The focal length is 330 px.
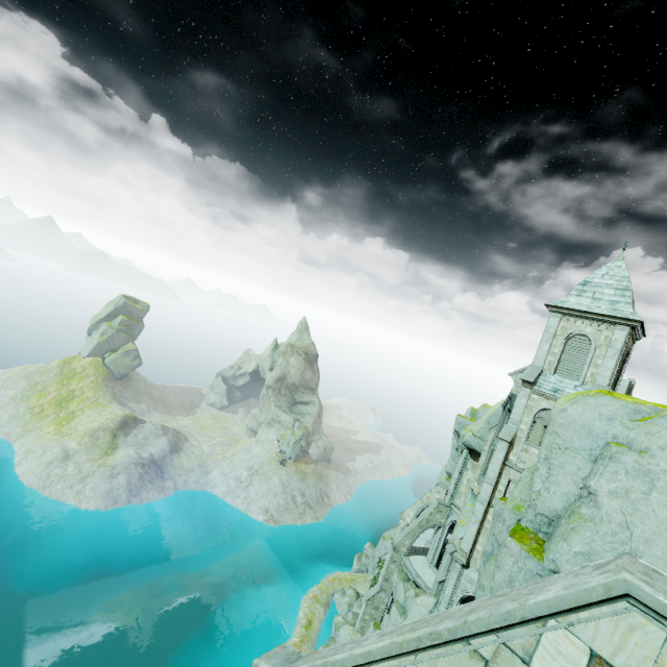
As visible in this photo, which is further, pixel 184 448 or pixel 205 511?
pixel 184 448

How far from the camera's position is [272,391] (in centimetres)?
7475

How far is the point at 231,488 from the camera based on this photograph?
59.5 metres

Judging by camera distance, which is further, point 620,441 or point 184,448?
point 184,448

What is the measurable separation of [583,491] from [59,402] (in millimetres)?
77544

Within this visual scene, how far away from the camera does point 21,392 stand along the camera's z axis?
61.6m

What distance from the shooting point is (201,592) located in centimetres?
4503

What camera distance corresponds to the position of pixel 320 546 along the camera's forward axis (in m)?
58.5

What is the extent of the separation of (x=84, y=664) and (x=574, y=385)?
180ft

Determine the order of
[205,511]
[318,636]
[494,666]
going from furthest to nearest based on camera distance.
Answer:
[205,511]
[318,636]
[494,666]

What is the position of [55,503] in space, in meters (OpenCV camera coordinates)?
(-38.39, 23.55, 46.09)

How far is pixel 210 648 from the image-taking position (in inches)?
1459

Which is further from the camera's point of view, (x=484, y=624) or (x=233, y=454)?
(x=233, y=454)

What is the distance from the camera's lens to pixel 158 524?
49469 millimetres

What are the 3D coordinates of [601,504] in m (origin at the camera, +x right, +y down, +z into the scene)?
(5.91, 3.78, 7.35)

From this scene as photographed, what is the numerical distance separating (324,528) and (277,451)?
16300 mm

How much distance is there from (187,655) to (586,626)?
161 ft

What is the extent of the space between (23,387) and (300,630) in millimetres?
63744

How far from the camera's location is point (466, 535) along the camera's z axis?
26.2 meters

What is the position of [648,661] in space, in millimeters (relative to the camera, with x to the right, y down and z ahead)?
(3272, 3401, 3461)

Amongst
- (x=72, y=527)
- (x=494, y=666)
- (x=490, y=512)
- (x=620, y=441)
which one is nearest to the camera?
(x=494, y=666)

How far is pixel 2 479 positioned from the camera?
48.8 meters

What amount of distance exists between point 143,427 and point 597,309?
220 feet
